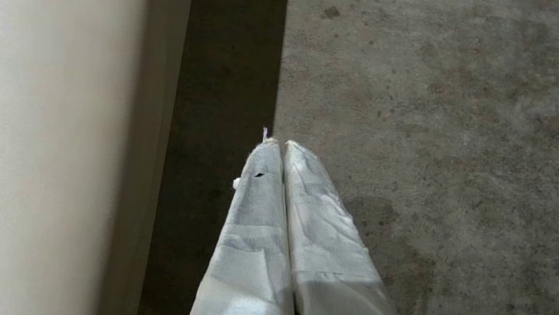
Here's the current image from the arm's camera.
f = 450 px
1. Camera distance of point (x=363, y=91)?
0.687 meters.
2. Camera distance of point (x=410, y=250)?
0.649 meters.
3. Camera distance of point (x=489, y=3)?
0.744 meters.
4. Camera distance of point (x=119, y=193)?
0.212 meters.
5. Camera distance of point (x=43, y=148)?
0.193 meters.
